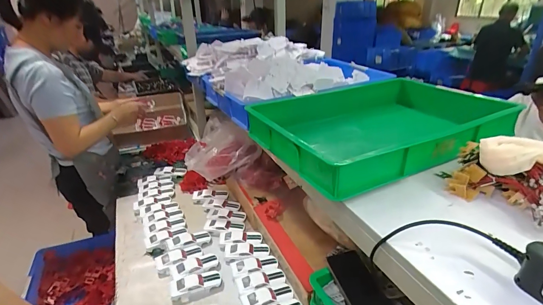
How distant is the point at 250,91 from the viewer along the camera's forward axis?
835mm

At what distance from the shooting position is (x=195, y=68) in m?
1.16

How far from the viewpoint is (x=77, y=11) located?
113.7 cm

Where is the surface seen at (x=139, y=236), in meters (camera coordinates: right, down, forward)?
(-0.418, 0.266, 1.012)

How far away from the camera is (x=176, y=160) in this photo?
4.789ft

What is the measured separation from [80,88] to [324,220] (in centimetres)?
96.3

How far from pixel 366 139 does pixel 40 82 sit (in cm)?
101.0

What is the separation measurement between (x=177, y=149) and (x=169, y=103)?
633mm

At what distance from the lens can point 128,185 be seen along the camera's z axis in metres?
1.29

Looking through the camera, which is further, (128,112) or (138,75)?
(138,75)

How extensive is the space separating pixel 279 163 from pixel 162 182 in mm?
716

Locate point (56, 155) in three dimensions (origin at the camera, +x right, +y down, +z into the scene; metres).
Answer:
(-0.774, 0.010, 1.149)

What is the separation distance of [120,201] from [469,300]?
114.4 cm

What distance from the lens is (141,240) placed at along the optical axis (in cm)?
99.0

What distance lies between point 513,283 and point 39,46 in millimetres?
1412

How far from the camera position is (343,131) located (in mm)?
855

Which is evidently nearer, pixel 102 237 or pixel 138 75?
pixel 102 237

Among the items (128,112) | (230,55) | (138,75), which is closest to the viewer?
(230,55)

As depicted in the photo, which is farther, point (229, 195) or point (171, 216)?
point (229, 195)

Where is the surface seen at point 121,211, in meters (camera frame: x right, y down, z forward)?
(-0.542, 0.214, 1.153)

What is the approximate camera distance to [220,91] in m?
0.91

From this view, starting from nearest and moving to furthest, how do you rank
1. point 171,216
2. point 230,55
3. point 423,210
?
point 423,210, point 171,216, point 230,55

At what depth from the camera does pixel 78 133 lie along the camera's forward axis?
1.11 m
